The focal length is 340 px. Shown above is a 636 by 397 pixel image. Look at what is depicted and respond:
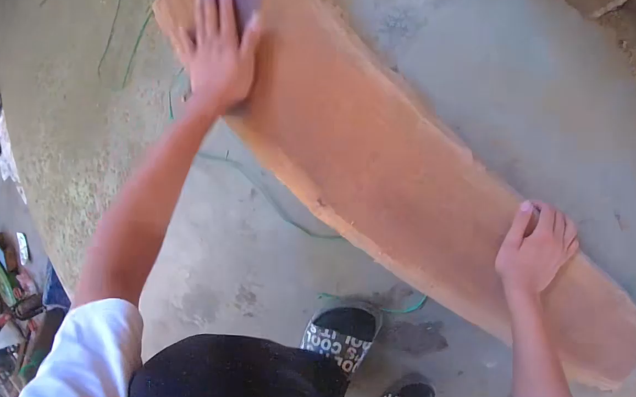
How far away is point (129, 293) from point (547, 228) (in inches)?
19.38

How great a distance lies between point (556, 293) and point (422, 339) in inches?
10.22

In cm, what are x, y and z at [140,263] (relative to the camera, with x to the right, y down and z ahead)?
(-18.7, 6.8, 31.7)

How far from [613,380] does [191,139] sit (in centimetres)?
83.1

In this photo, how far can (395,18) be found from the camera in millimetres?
421

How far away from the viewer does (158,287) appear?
0.669 m

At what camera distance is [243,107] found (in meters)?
0.441

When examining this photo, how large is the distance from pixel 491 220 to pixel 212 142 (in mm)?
447

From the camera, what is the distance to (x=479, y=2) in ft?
1.250

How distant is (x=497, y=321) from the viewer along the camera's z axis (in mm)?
429

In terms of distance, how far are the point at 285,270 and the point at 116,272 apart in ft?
1.023

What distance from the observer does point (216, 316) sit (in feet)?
2.078

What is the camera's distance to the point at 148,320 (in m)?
0.705

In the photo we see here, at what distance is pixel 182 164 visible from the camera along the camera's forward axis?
0.364 m

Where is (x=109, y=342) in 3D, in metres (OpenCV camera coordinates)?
(-0.147, 0.100, 0.187)

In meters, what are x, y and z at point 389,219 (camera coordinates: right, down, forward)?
(0.090, 0.027, 0.424)

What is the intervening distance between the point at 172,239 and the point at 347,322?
14.56 inches

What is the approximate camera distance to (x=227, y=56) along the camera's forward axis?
0.381m
